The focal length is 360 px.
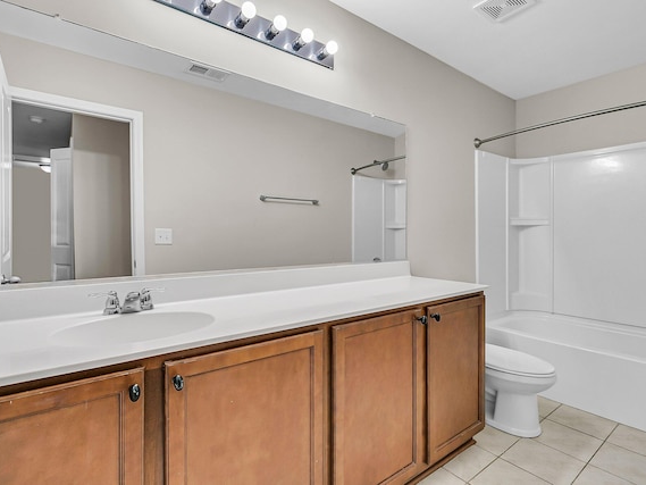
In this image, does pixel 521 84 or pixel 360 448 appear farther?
pixel 521 84

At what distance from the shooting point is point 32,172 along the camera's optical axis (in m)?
1.26

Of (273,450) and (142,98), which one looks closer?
(273,450)

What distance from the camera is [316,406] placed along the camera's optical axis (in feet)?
3.97

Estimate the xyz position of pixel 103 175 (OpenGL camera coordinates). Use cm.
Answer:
(-83, 25, -138)

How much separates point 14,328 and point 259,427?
0.78m

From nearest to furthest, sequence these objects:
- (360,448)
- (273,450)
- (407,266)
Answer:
(273,450) < (360,448) < (407,266)

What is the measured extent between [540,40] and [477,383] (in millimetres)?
2189

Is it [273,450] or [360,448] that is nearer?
[273,450]

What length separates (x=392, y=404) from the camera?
1.45 metres

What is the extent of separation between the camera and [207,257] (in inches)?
62.6

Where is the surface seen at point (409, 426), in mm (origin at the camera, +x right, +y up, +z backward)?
(367, -781, -1523)

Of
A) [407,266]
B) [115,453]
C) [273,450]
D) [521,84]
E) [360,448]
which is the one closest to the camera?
[115,453]

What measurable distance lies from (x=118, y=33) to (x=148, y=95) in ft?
0.79

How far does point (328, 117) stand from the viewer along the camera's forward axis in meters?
2.01

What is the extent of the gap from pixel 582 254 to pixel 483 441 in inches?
71.8

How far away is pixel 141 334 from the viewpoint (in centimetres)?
121

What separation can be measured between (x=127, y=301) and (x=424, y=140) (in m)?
2.06

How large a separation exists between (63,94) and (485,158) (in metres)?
2.82

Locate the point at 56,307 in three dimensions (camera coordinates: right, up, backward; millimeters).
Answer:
(-901, -219, -1231)

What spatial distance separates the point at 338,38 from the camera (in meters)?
2.04

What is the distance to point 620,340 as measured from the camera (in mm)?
2630

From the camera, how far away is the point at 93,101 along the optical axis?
53.5 inches
